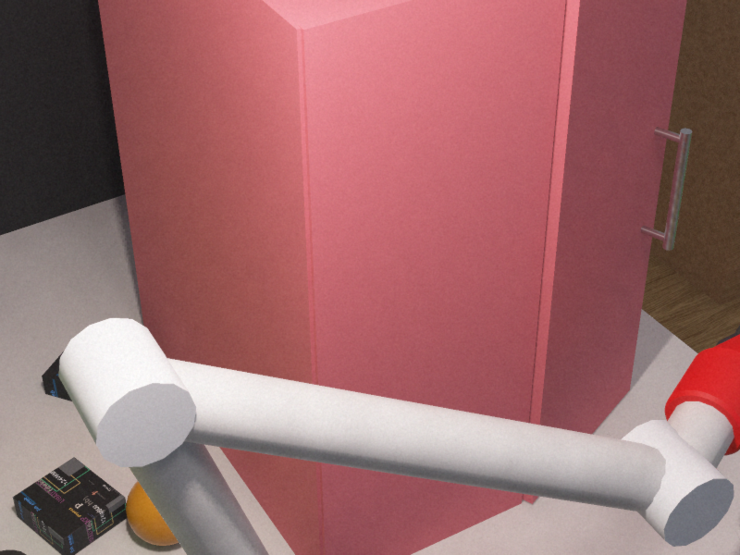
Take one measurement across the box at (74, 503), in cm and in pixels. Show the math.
Real size: about 8.4 cm
Endpoints: (35, 531), (105, 482)
Size in the image = sqrt((105 - 35)^2 + (531 - 482)^2) = 85 px
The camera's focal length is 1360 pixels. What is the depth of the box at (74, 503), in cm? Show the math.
Depth = focal length * real size / size in the image = 1360 * 8.4 / 85 = 134.4 cm
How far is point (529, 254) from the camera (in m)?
1.20
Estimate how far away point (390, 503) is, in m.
1.29
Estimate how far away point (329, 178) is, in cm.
103.2
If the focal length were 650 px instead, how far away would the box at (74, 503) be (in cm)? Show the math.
Depth = focal length * real size / size in the image = 650 * 8.4 / 85 = 64.2 cm
